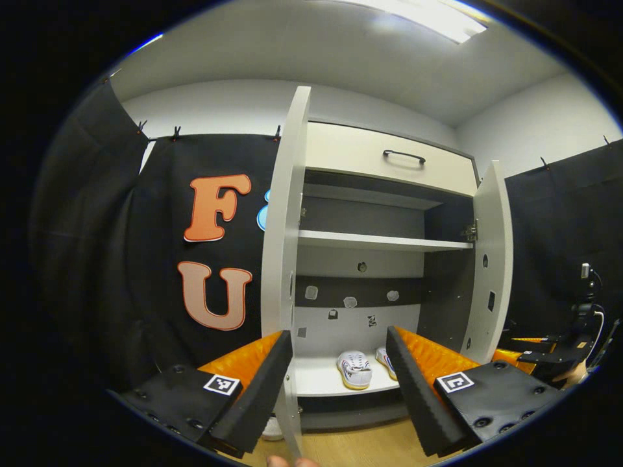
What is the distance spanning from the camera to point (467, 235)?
0.473m

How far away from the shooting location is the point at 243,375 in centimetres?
8.1

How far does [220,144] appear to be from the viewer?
2.654 ft

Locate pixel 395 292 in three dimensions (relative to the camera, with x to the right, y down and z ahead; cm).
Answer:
(30.0, 24.6, 67.9)

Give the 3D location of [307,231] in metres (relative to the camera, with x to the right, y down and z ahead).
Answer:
(-0.009, -0.005, 0.437)

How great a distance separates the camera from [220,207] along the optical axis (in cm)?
74.7

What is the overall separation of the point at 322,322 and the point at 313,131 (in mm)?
656

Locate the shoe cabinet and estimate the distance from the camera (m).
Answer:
(377,241), 0.449 m

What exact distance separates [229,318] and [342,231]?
22.18 inches

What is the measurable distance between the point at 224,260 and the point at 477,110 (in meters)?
3.114

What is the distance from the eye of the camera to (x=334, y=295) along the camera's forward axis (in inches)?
26.18

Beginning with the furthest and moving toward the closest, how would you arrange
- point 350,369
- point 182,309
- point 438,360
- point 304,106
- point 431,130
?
point 431,130
point 182,309
point 350,369
point 304,106
point 438,360

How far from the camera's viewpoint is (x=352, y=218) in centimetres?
69.2

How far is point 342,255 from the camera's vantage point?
0.679 m

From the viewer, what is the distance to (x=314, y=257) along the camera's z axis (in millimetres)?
673

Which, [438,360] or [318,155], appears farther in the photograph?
[318,155]

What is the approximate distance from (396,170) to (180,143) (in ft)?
3.263

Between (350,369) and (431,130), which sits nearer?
(350,369)
